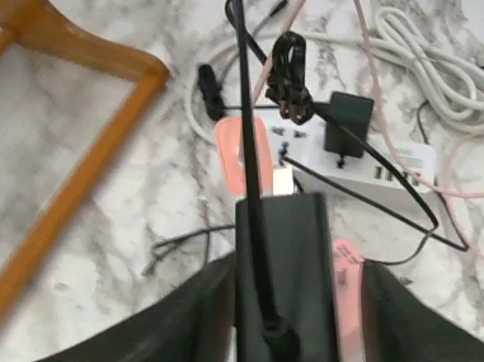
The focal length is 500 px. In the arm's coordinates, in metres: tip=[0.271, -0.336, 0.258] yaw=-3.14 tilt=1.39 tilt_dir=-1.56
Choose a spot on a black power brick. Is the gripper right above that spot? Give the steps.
Black power brick: pixel (297, 235)
Where the gripper would land: (295, 276)
Gap right in the image ≈ 0.002 m
Gap up in the image ≈ 0.001 m
Image right, in the arm's axes = (cos(yaw), sin(yaw)) = (cos(-3.14), sin(-3.14)) = (-1.000, -0.002)
Image up, in the arm's axes = (-sin(yaw), cos(yaw)) = (0.002, -1.000)
Move = gap right × image right + gap up × image up = 0.002 × (-1.000, -0.002) + 0.001 × (0.002, -1.000) = (-0.002, -0.001) m
Target = tip + move = (0.271, -0.336) + (-0.002, -0.001) = (0.269, -0.337) m
Length of the move = √((-0.002)² + (-0.001)²) = 0.002 m
Lined up (within 0.02 m)? 0.002 < 0.02, so yes
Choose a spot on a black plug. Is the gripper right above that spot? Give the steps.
Black plug: pixel (207, 83)
Where the gripper would land: (295, 276)
Gap right in the image ≈ -0.108 m
Gap up in the image ≈ 0.286 m
Image right, in the arm's axes = (cos(yaw), sin(yaw)) = (cos(-3.14), sin(-3.14)) = (-1.000, -0.002)
Image up, in the arm's axes = (-sin(yaw), cos(yaw)) = (0.002, -1.000)
Move = gap right × image right + gap up × image up = -0.108 × (-1.000, -0.002) + 0.286 × (0.002, -1.000) = (0.109, -0.286) m
Target = tip + move = (0.271, -0.336) + (0.109, -0.286) = (0.380, -0.622) m
Length of the move = √(0.109² + (-0.286)²) = 0.306 m
Lined up (within 0.02 m)? 0.306 ≥ 0.02, so no
